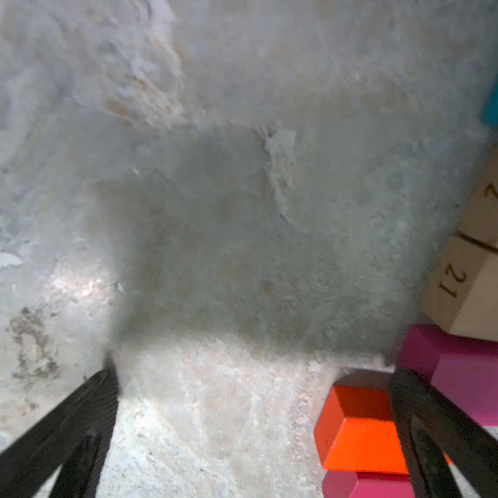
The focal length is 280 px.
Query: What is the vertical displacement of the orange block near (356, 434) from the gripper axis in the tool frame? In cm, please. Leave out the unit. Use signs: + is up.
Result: -1.1
